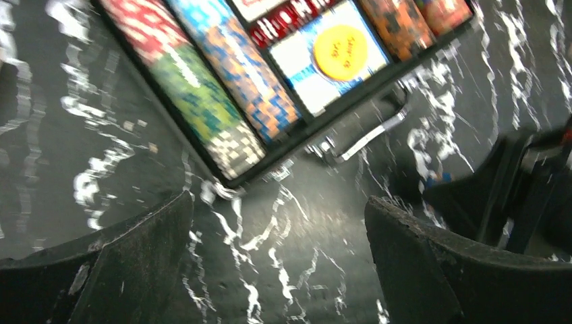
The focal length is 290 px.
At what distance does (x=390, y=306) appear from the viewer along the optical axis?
11.4 cm

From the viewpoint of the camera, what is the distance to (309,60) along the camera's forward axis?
9.99 inches

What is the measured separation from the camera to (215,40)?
0.739 feet

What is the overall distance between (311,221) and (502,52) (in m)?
0.280

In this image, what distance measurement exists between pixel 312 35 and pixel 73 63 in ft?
0.689

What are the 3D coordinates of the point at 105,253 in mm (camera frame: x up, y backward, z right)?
(-23, -76, -46)

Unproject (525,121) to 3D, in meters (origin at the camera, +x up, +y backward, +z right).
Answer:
(0.048, -0.323, 0.275)

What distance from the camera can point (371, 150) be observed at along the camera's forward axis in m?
0.296

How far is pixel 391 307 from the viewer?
0.367 feet

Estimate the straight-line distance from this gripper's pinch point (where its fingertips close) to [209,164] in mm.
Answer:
113

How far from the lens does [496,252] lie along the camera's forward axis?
79 mm

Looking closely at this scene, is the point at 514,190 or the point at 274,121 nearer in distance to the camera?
the point at 514,190

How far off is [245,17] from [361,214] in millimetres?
214

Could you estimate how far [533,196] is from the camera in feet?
0.543

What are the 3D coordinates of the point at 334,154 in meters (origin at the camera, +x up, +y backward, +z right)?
(0.010, -0.290, 0.054)

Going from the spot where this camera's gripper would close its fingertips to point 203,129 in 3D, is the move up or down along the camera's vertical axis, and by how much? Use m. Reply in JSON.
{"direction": "up", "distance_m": 0.045}

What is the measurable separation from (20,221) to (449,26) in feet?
1.362

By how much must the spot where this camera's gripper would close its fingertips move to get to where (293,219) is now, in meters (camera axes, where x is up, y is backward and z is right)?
(-0.035, -0.136, 0.015)

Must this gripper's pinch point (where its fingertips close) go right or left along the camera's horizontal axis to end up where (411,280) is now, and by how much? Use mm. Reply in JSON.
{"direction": "right", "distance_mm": 45}

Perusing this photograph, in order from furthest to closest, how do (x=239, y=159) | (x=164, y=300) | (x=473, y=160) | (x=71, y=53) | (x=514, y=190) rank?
(x=473, y=160) → (x=71, y=53) → (x=239, y=159) → (x=514, y=190) → (x=164, y=300)

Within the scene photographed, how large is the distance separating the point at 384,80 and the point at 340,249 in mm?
166

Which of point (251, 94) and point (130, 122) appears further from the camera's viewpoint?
point (130, 122)

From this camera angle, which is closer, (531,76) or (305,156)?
(305,156)

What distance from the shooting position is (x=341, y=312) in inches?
11.66

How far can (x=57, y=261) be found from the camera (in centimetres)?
6.3

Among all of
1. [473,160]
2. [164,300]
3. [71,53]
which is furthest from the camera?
[473,160]

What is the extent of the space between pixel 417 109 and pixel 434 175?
7.2 cm
